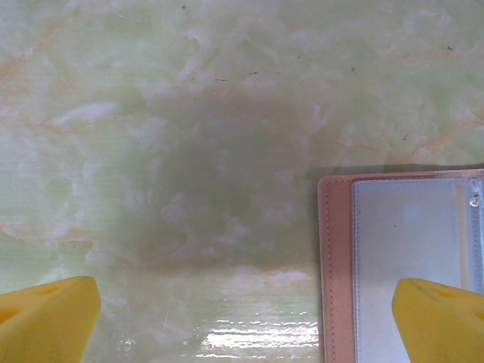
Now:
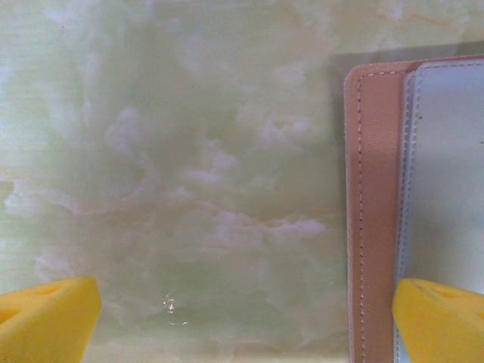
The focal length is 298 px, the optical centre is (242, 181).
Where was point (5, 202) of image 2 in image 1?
[85, 256]
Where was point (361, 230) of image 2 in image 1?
[328, 277]
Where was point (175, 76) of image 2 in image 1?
[211, 174]
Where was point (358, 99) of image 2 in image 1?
[326, 195]
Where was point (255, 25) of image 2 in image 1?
[263, 145]
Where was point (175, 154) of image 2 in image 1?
[208, 225]
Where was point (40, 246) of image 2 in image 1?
[107, 288]
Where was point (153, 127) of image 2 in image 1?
[194, 207]
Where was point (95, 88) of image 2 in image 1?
[157, 180]
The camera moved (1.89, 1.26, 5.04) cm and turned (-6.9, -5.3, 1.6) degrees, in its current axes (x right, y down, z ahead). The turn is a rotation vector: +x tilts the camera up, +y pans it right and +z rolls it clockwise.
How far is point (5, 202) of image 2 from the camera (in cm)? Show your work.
In image 1: (85, 256)
Lens distortion: small
With the camera's turn undone = (85, 256) rotated by (6.9, 5.3, -1.6) degrees = (123, 220)
Disparity in x = 123 - 5 = 118 px
Pixels from centre = 123 - 242 = -119 px
Depth = (focal length * move right - pixels from centre * move ahead) / disparity = (298 * 1.89 - (-119) * 5.04) / 118 = (563.22 - (-599.76)) / 118 = 1162.98 / 118 = 9.9 cm
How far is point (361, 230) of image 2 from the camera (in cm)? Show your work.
In image 1: (328, 277)
Lens distortion: small
With the camera's turn undone = (328, 277) rotated by (6.9, 5.3, -1.6) degrees = (358, 238)
Disparity in y = 238 - 230 = 8 px, too small to triangulate
Depth by eye ≈ 9.5 cm
